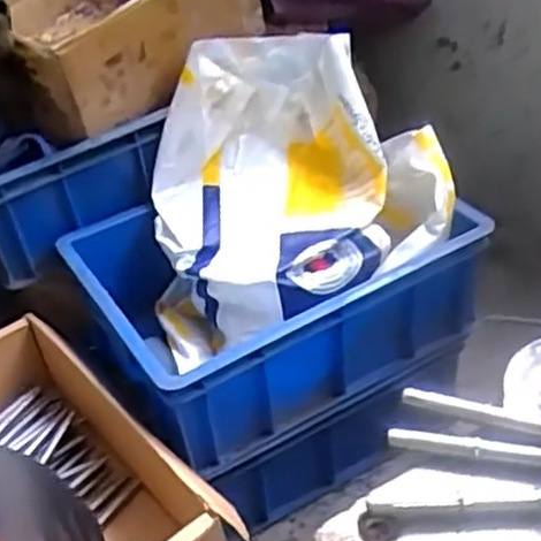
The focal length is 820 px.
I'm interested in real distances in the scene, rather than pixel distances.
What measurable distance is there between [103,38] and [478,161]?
2.151 feet

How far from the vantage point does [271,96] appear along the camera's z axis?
0.964 metres

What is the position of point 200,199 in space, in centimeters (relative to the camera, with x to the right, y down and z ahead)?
(-8.3, -8.3, 97.2)

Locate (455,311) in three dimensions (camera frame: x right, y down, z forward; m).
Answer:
(0.200, 0.045, 0.904)

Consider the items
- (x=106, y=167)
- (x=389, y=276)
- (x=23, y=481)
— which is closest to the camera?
(x=23, y=481)

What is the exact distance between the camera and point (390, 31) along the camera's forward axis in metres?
1.285

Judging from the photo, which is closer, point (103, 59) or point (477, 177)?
point (103, 59)

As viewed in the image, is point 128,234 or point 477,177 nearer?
point 128,234

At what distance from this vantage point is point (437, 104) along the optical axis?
1291 mm

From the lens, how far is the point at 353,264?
870 millimetres

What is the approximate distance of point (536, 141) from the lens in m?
1.201

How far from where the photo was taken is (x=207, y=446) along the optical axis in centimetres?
80.3

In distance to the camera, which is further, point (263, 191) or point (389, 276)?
point (263, 191)

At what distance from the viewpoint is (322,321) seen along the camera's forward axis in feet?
2.603

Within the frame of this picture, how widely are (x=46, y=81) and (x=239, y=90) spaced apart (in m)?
0.206

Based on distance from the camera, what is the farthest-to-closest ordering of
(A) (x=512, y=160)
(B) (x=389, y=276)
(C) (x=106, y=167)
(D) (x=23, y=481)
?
(A) (x=512, y=160), (C) (x=106, y=167), (B) (x=389, y=276), (D) (x=23, y=481)

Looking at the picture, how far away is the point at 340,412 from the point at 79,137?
0.407 meters

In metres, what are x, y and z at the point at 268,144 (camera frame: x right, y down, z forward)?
(-0.003, -0.151, 0.997)

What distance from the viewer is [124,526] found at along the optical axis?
30.73 inches

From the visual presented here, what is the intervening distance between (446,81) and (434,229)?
49.9 cm

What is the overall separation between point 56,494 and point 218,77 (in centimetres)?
58.2

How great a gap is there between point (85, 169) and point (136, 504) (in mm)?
366

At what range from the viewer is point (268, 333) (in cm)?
76.3
